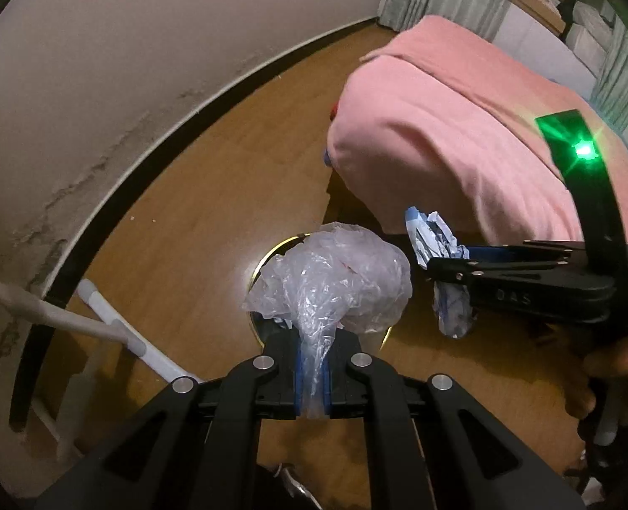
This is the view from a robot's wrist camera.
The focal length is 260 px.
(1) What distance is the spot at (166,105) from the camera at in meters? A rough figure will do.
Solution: 0.59m
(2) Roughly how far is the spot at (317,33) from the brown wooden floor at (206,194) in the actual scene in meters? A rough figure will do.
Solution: 1.23m
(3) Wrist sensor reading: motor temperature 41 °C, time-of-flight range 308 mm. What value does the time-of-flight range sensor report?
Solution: The time-of-flight range sensor reports 308 mm.
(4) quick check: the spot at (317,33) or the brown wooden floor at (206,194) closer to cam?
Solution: The brown wooden floor at (206,194)
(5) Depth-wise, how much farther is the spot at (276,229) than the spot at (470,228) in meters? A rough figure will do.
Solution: 0.34m
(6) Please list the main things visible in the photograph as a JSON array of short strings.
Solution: ["crumpled clear plastic bag", "black gripper in the foreground", "second black gripper with a green light", "crumpled silver and blue wrapper", "round container with a shiny rim", "pink cloth covering", "wooden floor", "wall with a dark baseboard", "white tubular object", "pale green curtains"]
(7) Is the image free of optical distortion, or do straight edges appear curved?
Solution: The image shows noticeable wide-angle distortion, with edges such as the base of the wall appearing curved.
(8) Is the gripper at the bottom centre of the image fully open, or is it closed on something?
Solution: Closed on something
